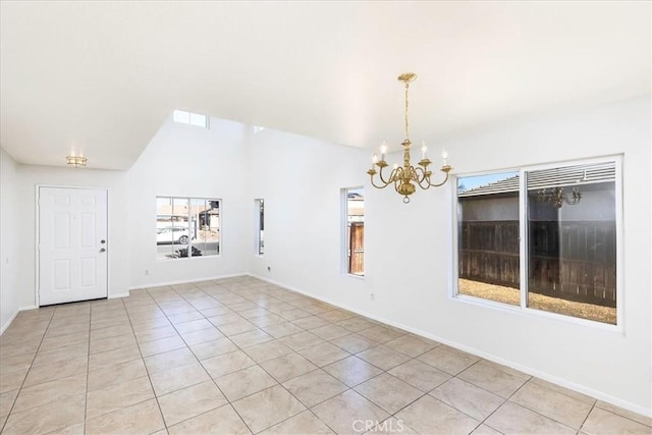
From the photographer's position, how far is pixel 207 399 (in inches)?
103

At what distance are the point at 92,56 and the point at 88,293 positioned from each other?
540cm

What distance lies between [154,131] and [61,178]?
341 centimetres

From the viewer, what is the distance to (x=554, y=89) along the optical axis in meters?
2.28

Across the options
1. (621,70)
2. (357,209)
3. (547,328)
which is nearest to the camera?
(621,70)

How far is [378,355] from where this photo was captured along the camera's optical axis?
3453 mm

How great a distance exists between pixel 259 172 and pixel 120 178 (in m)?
2.79

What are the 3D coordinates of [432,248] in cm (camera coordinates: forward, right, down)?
(388, 131, 38)

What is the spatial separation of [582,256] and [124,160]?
6043mm

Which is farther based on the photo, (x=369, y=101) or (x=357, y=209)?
(x=357, y=209)

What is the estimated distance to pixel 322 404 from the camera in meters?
2.54

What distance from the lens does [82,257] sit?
18.5 ft

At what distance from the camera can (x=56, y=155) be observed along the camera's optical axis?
4504 mm

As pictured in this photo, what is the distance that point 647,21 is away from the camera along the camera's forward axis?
4.91ft

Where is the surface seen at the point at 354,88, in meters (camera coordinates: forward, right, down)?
(2.26, 0.20, -0.93)

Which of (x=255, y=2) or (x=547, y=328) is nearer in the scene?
(x=255, y=2)

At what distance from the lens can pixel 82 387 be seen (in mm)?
2791

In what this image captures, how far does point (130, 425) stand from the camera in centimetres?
229

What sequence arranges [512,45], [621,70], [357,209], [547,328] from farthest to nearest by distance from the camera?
[357,209] → [547,328] → [621,70] → [512,45]

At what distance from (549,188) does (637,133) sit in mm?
767

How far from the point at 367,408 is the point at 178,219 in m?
6.18

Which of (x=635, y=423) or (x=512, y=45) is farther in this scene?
(x=635, y=423)

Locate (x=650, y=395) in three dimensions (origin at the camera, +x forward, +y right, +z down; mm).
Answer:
(2414, 2496, 1371)
